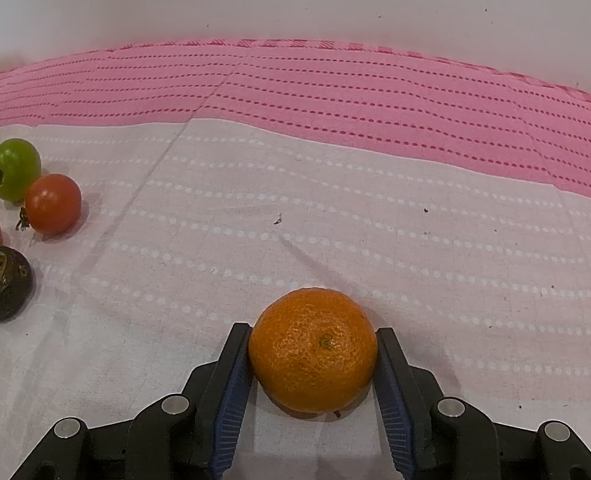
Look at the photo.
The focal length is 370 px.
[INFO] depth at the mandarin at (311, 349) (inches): 3.9
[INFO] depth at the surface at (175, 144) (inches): 8.0
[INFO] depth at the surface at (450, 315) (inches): 5.3
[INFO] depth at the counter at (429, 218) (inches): 6.7
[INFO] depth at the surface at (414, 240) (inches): 6.3
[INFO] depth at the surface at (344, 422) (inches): 4.4
